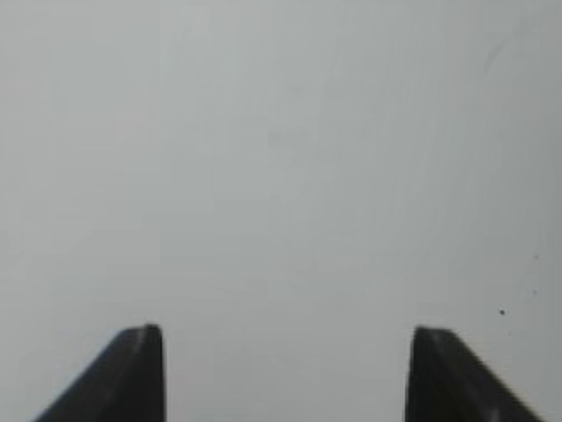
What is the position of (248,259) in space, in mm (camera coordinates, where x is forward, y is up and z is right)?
(418, -24, -16)

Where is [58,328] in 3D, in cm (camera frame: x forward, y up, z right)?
(38.7, -5.4, -10.3)

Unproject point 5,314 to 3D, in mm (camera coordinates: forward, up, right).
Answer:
(390, -48, -128)

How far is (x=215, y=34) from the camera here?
0.523 meters

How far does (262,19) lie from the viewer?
53.5 centimetres

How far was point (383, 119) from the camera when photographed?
0.485m

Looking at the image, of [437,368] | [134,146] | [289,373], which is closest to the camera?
[437,368]

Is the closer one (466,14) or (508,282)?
(508,282)

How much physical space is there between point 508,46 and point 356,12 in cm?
10.0

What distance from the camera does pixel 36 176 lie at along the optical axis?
1.447 ft

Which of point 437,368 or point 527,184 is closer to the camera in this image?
point 437,368

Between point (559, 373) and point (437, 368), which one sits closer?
point (437, 368)

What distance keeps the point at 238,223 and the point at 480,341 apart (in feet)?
0.434

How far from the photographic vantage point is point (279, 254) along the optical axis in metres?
0.421

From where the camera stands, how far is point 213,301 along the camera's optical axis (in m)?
0.401

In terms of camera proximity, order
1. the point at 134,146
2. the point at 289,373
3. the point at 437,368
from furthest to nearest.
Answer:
the point at 134,146, the point at 289,373, the point at 437,368

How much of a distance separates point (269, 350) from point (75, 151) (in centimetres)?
16.0

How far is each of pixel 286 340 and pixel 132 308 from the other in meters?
0.074

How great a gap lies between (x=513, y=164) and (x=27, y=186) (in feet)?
0.876

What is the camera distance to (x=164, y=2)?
539 mm

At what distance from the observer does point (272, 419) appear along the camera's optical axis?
14.44 inches

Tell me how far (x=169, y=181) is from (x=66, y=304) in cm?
8.9

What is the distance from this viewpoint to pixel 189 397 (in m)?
0.371
